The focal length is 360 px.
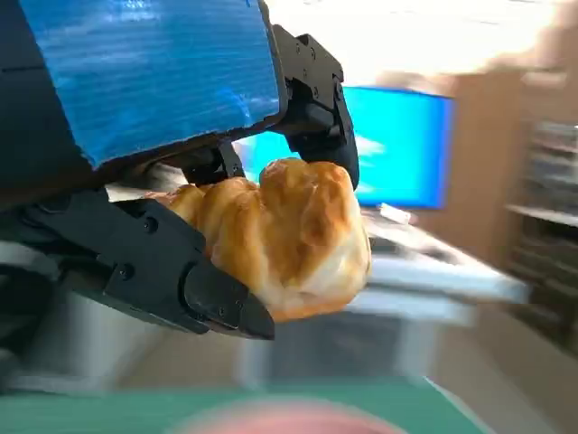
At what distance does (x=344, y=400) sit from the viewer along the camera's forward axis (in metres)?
0.421

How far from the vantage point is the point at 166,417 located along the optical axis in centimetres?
35.0

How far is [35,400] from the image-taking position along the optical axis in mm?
347

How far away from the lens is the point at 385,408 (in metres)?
0.416

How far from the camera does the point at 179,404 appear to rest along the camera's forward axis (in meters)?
0.371

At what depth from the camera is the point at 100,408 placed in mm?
349

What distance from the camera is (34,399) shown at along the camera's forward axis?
0.350 meters
